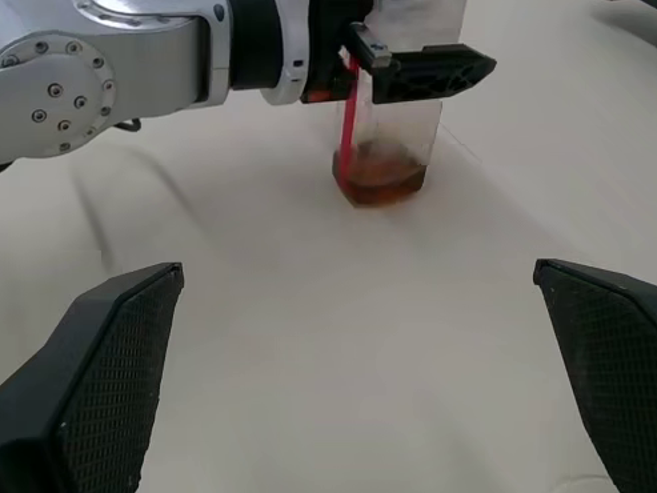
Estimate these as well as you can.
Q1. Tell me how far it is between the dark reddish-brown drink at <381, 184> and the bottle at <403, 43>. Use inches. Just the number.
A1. 3.9

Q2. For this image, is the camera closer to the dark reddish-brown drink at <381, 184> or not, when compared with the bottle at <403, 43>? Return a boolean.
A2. false

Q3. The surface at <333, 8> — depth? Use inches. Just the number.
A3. 10.0

